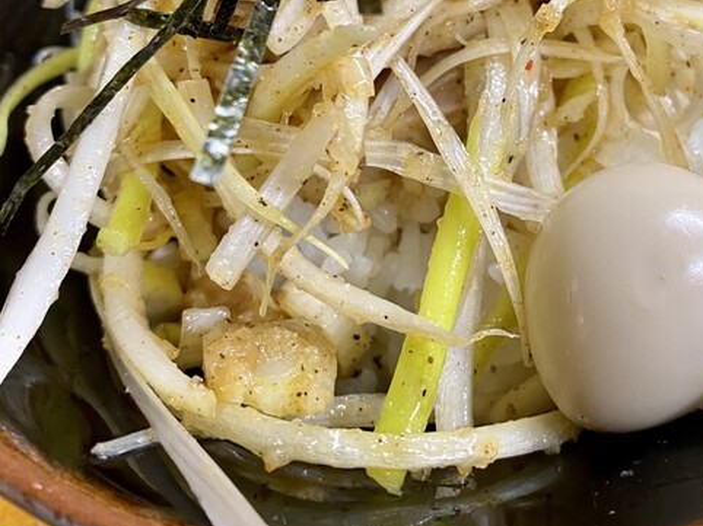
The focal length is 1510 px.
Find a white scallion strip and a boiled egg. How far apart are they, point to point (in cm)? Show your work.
White scallion strip: pixel (381, 446), depth ≈ 16.8 cm
Boiled egg: pixel (642, 295), depth ≈ 16.6 cm
Offset in the image plane ≈ 3.3 cm
Depth offset = 16.8 - 16.6 = 0.2 cm
Distance = sqrt(offset in the image plane^2 + depth offset^2) = sqrt(3.3^2 + 0.2^2) = 3.3 cm
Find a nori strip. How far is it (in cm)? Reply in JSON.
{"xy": [248, 51], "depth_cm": 16.7}
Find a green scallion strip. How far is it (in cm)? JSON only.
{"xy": [444, 313], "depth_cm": 17.6}
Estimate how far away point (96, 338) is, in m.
0.186
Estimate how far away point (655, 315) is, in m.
0.166
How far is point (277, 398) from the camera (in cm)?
17.1
